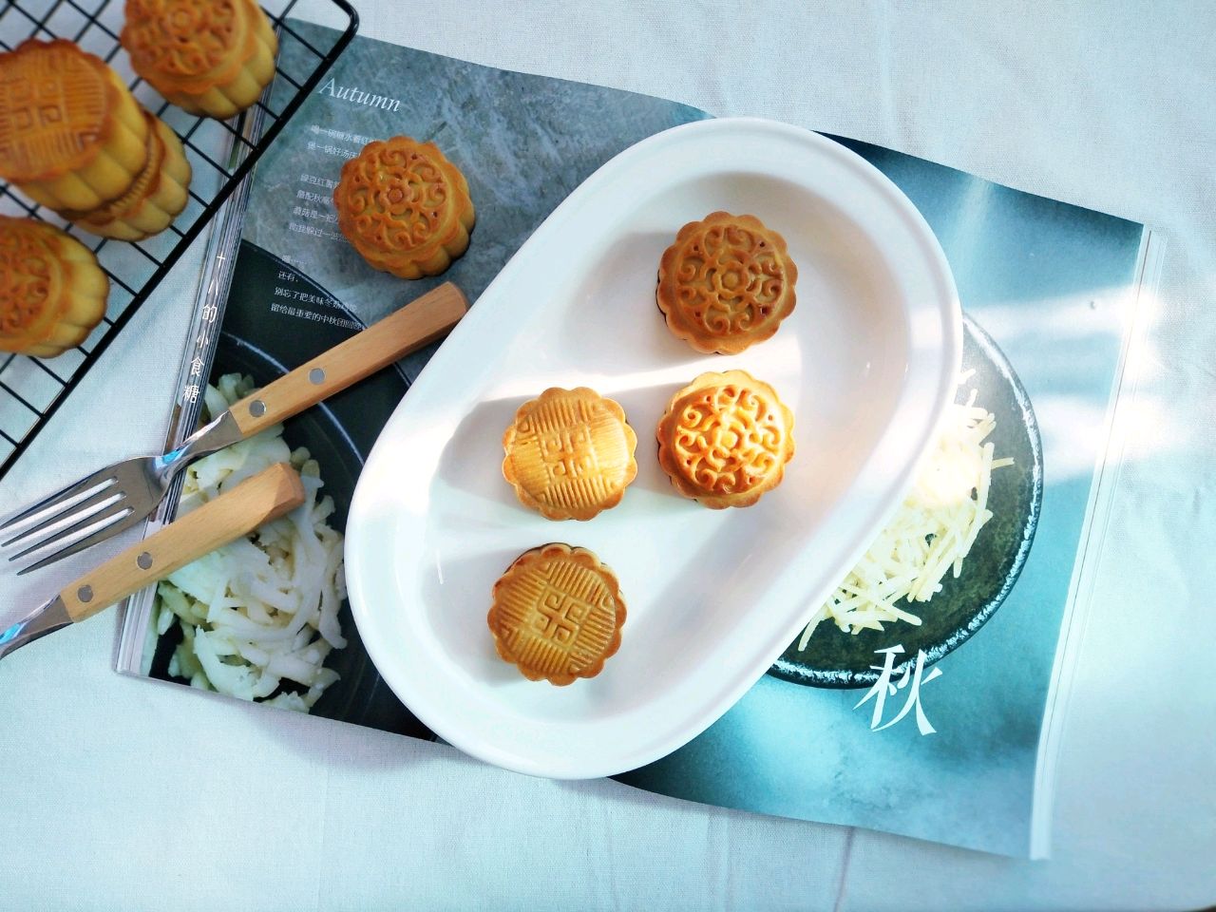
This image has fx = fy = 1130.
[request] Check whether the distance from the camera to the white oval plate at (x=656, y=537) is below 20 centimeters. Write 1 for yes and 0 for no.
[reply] 0
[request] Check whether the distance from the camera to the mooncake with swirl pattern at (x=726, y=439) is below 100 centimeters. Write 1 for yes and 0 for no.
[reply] 1
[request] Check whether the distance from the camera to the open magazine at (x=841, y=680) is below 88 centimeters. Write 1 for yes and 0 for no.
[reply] 1
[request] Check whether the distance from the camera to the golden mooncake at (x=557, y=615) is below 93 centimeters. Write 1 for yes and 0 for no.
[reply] 1
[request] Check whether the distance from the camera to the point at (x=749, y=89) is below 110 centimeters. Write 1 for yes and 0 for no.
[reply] 1
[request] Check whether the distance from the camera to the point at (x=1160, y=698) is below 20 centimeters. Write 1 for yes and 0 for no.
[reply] 0
